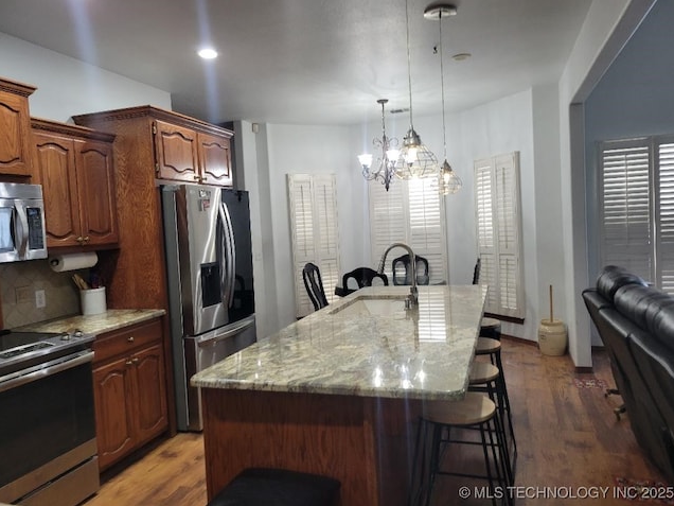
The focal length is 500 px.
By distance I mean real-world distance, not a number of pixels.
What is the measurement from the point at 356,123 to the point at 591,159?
112 inches

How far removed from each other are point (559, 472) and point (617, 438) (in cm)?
67

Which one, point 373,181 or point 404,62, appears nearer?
point 404,62

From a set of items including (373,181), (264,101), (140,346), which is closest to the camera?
(140,346)

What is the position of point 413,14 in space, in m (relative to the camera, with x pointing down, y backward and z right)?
(-1.47, -3.10, 0.47)

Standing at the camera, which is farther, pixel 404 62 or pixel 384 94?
pixel 384 94

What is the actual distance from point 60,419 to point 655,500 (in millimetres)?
2997

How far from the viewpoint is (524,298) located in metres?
5.48

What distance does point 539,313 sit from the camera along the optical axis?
210 inches

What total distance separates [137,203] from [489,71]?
316cm

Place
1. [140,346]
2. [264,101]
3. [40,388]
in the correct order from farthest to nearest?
[264,101]
[140,346]
[40,388]

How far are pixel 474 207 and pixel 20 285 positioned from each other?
4.69 m

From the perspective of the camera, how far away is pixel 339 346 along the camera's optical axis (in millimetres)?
2121

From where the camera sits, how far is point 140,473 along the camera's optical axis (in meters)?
3.04

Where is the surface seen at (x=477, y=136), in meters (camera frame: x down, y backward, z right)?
(-1.38, -5.98, 1.67)

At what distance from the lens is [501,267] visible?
5.66m

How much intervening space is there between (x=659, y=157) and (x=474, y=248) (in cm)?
210

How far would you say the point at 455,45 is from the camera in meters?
3.70

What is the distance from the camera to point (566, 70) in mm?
4420

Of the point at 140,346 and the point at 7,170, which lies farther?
the point at 140,346

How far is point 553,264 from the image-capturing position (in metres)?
5.18

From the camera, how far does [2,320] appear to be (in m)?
2.78

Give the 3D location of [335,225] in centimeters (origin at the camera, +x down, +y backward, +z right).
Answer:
(-36, -661, -2)
